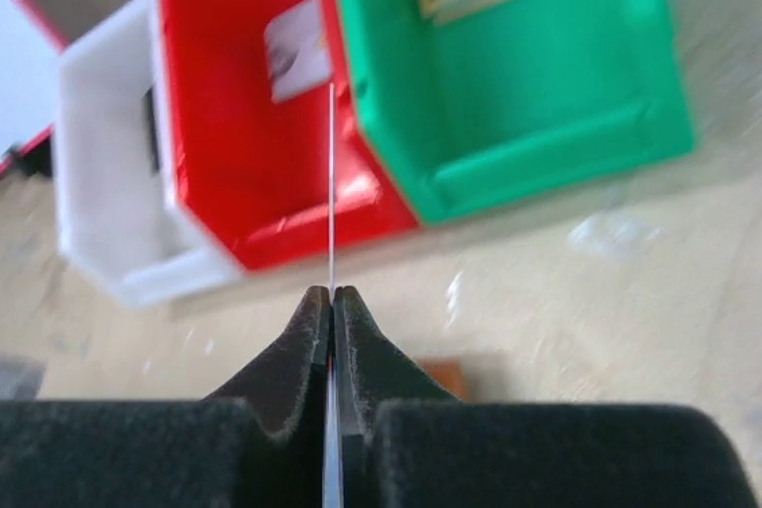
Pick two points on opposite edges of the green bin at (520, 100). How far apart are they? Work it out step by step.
Real span ~ 12.3 cm
Edges: (350, 69), (667, 8)
Span in the image = sqrt((667 - 350)**2 + (69 - 8)**2) = 323 px
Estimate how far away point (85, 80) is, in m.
0.43
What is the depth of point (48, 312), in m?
0.53
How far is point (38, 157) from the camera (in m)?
0.53
